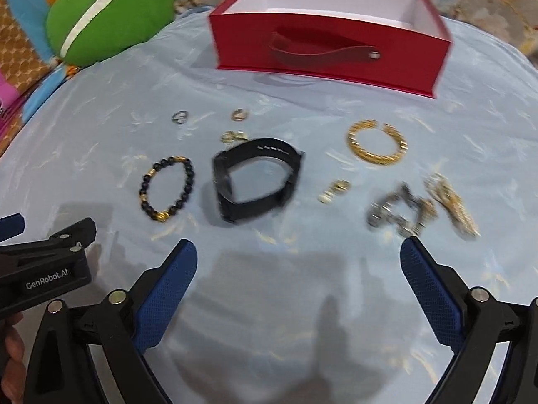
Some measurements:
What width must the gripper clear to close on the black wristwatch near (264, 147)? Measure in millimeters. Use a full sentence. The width across the black wristwatch near (264, 147) works out to 68 mm.
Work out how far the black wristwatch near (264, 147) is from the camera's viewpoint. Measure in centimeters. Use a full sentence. In this image, the depth of the black wristwatch near (264, 147) is roughly 22.0 cm.
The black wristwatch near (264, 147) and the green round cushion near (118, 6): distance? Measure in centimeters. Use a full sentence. As the crow flies, the black wristwatch near (264, 147) to the green round cushion near (118, 6) is 58.8 cm.
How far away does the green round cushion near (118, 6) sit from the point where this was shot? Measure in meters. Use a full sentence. The camera sees the green round cushion near (118, 6) at a depth of 0.413 m.
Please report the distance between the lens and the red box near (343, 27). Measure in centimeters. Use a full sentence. In camera coordinates, the red box near (343, 27) has a depth of 27.3 cm.
